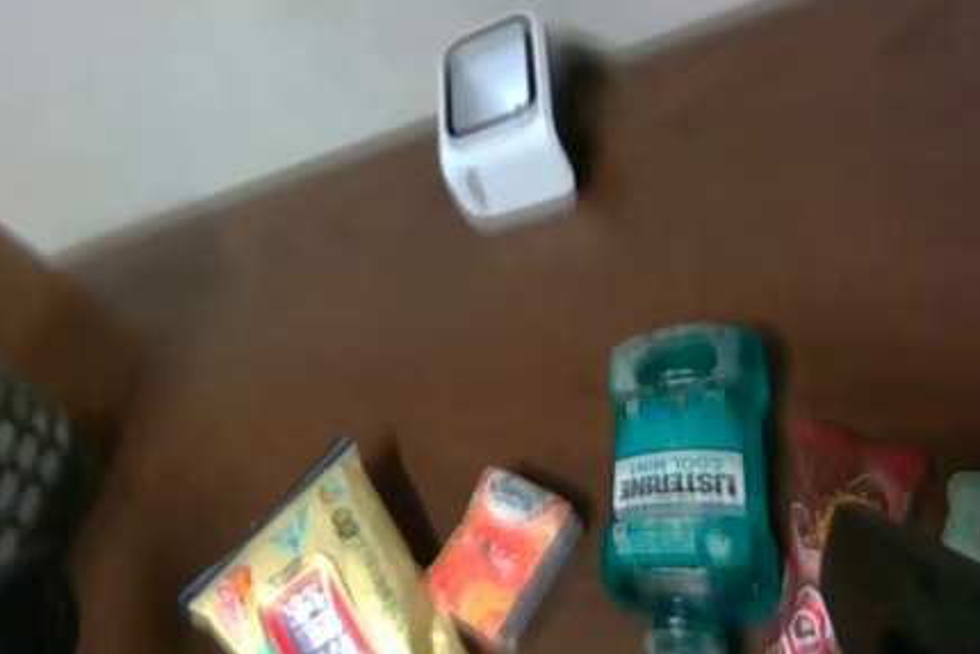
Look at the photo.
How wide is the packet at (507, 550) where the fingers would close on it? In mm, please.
About 52 millimetres.
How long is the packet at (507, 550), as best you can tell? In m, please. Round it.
About 0.07 metres.
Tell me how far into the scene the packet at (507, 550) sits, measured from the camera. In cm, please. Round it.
About 35 centimetres.
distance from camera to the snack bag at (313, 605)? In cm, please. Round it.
About 37 centimetres.
